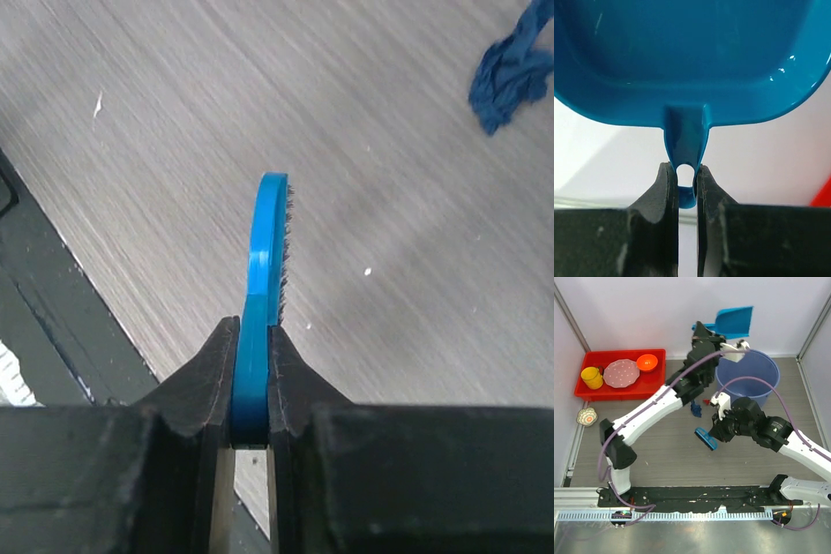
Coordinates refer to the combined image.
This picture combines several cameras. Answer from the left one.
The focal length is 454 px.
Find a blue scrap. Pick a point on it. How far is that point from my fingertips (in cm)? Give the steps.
Where the fingertips would meet: pixel (251, 331), depth ~ 14.9 cm
Blue scrap: pixel (514, 63), depth ~ 30.6 cm
Forward = object depth - fingertip depth = 30.6 - 14.9 = 15.7 cm
Right of the fingertips ~ 17.7 cm
Down from the fingertips ~ -16.4 cm
Total distance = sqrt(forward**2 + right**2 + down**2) = sqrt(15.7**2 + 17.7**2 + (-16.4)**2) = 28.8 cm
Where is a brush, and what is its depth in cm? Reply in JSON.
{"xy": [268, 248], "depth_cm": 15.8}
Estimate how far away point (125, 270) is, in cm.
38.9
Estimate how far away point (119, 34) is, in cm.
40.4
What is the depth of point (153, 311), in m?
0.382
